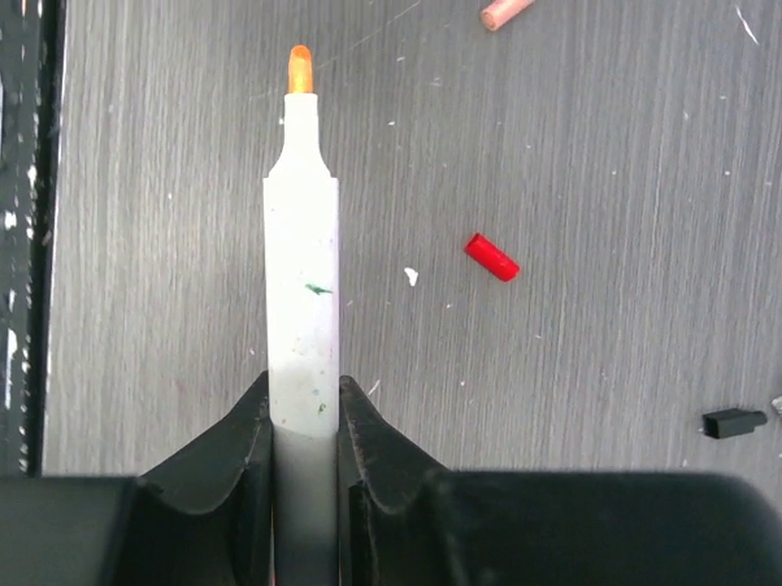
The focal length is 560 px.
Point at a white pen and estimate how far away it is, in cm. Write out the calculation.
Location: (300, 185)
Edge pixels: (268, 334), (338, 333)
Size in pixels = sqrt((338 - 268)**2 + (334 - 333)**2) = 70 px
Actual size ~ 1.2 cm
Distance = focal length * actual size / size in pixels = 560 * 1.2 / 70 = 9.6 cm
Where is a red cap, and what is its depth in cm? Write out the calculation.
Location: (481, 247)
Edge pixels: (470, 241), (515, 277)
Size in pixels = sqrt((515 - 470)**2 + (277 - 241)**2) = 58 px
Actual size ~ 3.2 cm
Distance = focal length * actual size / size in pixels = 560 * 3.2 / 58 = 30.9 cm
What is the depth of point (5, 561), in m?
0.031
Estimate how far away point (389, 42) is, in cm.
29.9
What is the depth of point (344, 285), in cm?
30.7
